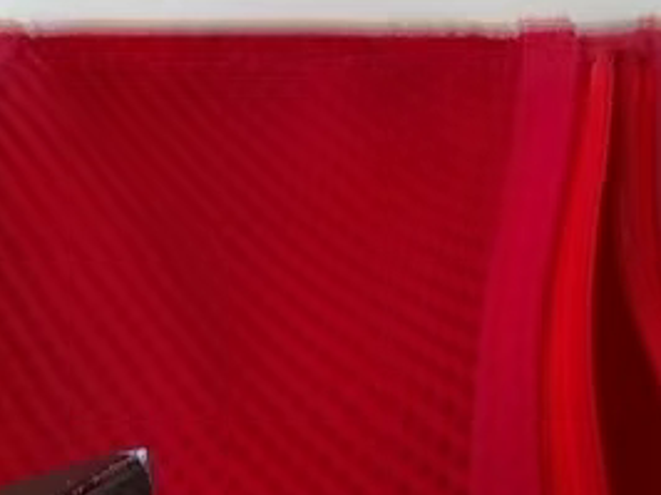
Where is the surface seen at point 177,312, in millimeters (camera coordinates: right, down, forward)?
(-24, 11, 155)

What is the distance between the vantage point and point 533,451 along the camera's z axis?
11.8 centimetres

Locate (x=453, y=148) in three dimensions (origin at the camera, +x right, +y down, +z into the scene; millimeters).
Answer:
(21, -16, 170)

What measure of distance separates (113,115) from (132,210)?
2.7 cm

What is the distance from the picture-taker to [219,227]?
169 mm

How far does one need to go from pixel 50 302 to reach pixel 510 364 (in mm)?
77

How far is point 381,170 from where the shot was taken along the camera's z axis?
172mm

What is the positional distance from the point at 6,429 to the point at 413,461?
0.201 ft

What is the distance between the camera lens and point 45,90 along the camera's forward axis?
199mm

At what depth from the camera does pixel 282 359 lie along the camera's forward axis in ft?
0.477

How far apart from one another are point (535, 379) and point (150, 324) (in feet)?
0.204

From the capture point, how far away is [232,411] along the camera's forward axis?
0.461 feet

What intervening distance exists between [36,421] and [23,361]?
1.4 centimetres

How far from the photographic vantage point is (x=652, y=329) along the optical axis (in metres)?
0.125

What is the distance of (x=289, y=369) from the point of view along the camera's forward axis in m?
0.144

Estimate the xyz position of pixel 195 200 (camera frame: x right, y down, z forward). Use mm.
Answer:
(-23, -8, 175)

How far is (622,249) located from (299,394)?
51 mm

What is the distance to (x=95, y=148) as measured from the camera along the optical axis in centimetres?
18.7
